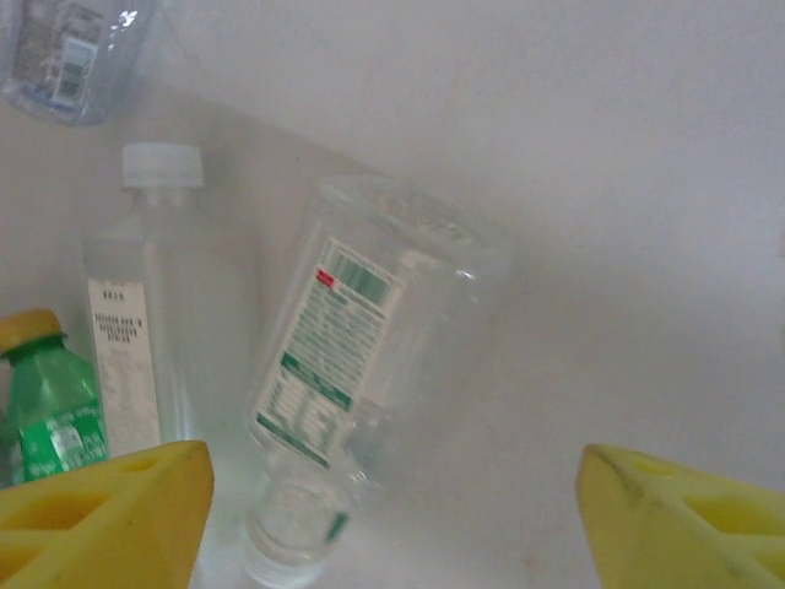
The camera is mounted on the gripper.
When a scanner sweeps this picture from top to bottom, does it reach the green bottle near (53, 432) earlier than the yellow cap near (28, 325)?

No

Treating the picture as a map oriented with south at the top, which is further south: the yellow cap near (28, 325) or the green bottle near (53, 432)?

The yellow cap

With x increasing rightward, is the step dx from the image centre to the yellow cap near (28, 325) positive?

No

